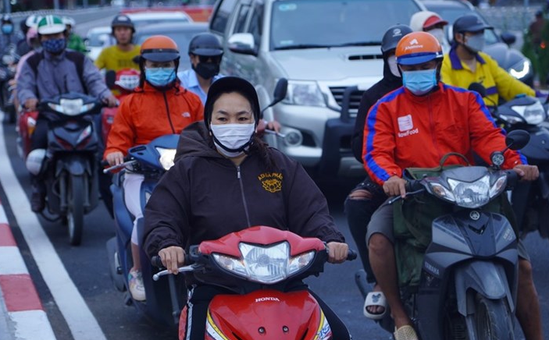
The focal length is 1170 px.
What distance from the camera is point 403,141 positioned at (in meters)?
5.86

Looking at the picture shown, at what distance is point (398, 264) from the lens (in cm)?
570

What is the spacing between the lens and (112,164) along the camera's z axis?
672cm

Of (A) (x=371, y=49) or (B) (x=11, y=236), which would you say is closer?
(B) (x=11, y=236)

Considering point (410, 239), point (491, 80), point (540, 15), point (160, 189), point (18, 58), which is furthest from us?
point (540, 15)

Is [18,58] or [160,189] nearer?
[160,189]

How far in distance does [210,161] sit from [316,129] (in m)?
6.03

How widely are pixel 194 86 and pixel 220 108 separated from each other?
372cm

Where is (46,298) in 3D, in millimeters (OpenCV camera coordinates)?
(-1468, 827, 7540)

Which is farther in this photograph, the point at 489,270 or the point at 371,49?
the point at 371,49

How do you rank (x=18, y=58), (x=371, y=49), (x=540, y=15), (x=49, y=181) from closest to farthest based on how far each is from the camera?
(x=49, y=181), (x=371, y=49), (x=18, y=58), (x=540, y=15)

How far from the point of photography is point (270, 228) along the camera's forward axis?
4.19 metres

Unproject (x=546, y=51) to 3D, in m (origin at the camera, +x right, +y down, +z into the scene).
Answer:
(4.65, -2.04, 20.09)

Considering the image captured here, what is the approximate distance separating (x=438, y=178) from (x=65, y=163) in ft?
15.7

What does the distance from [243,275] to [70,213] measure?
5557 mm

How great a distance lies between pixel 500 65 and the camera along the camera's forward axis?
956 cm

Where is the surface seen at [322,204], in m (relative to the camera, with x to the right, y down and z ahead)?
(0.19, 0.14, 4.78)

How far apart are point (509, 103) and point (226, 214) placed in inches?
147

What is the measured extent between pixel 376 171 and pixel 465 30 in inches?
94.3

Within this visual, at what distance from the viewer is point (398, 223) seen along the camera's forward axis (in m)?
5.62

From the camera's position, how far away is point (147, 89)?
703cm

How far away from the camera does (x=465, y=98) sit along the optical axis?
5.87m

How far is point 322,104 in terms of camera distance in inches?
426
